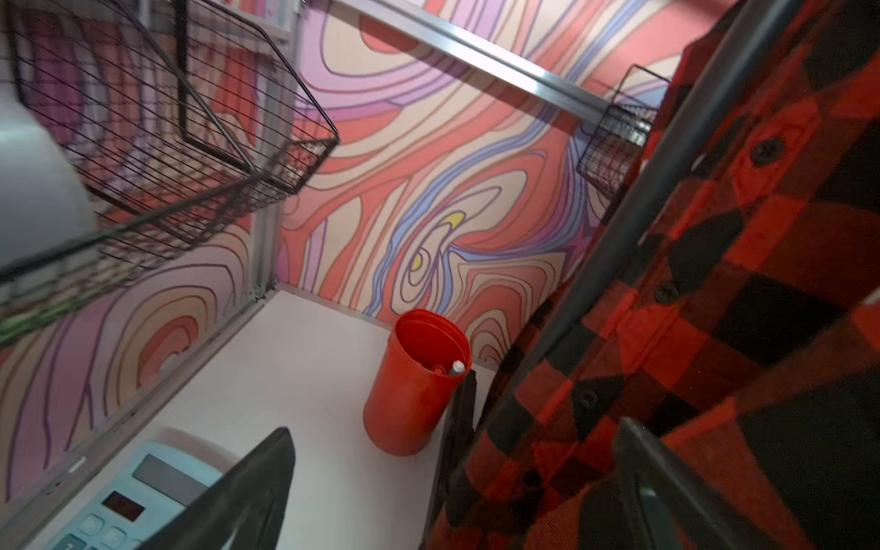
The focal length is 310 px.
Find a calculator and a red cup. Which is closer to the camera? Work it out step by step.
Calculator: pixel (137, 496), depth ≈ 27.0 cm
Red cup: pixel (415, 381), depth ≈ 35.2 cm
Compare the depths: 27.0 < 35.2
Closer to the camera: calculator
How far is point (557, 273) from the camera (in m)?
0.565
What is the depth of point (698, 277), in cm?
18.1
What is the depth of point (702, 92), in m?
0.168
